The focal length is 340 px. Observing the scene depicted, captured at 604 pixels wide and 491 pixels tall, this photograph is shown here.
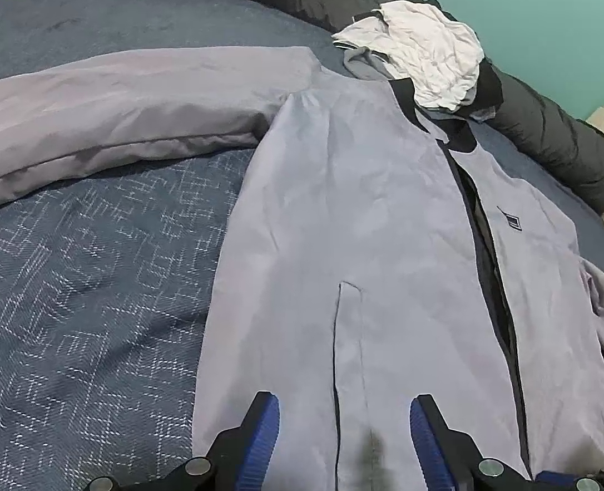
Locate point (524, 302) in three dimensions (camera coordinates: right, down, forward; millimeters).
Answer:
(214, 48, 279)

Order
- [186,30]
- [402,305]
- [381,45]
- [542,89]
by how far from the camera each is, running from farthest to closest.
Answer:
[542,89] → [381,45] → [186,30] → [402,305]

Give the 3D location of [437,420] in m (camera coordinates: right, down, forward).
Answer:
(0.040, 0.051, 0.086)

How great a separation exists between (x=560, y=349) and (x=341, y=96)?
0.346 m

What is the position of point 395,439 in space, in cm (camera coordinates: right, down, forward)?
(4.4, 9.3, 14.2)

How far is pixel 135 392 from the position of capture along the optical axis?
121mm

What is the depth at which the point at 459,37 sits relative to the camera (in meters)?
0.693

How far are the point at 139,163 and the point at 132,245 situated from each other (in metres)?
0.067

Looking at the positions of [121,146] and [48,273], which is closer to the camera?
[48,273]

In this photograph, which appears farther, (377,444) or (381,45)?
(381,45)

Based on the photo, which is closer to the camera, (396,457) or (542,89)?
(396,457)

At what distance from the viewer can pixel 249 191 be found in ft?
0.593

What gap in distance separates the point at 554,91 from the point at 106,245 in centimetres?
147.4

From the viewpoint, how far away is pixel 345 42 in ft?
2.100

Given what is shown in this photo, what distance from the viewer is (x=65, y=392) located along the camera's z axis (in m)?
0.106

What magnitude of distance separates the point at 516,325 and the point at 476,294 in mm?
50

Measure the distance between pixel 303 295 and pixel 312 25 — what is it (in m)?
0.737

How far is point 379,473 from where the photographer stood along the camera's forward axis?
4.97 inches

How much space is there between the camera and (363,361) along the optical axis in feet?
0.554

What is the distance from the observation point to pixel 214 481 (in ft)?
0.212

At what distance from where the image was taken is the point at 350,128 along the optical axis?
0.317m

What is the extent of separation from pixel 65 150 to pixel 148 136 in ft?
0.173

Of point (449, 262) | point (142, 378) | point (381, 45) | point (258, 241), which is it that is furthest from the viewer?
point (381, 45)
